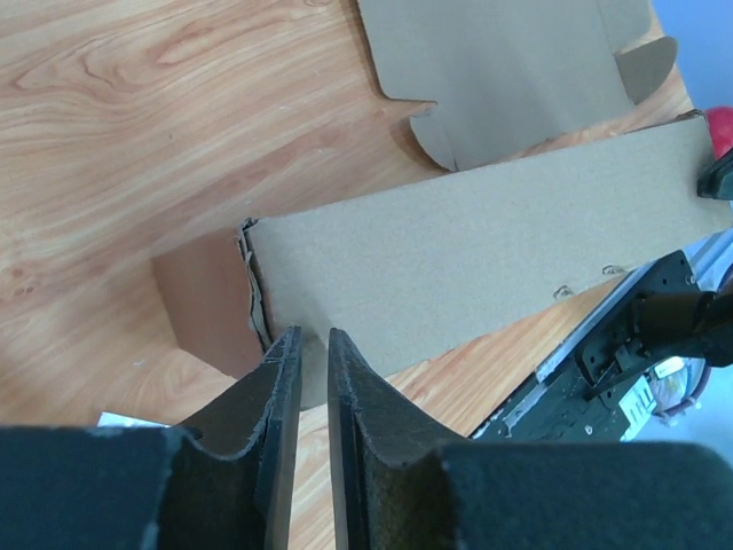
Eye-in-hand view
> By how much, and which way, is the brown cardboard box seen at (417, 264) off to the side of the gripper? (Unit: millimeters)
37 mm to the right
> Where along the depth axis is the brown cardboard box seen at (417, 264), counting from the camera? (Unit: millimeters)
About 175 mm
